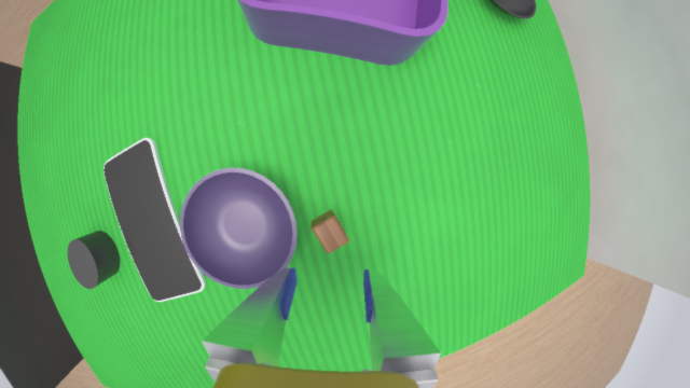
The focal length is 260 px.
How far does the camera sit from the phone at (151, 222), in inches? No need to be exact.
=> 7 in.
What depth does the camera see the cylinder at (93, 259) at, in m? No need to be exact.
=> 0.15 m.
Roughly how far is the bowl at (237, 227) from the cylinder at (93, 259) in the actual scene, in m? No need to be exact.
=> 0.15 m.
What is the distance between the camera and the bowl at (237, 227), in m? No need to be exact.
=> 0.20 m.
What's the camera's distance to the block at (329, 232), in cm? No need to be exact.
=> 18 cm.
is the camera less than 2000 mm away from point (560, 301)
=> Yes.
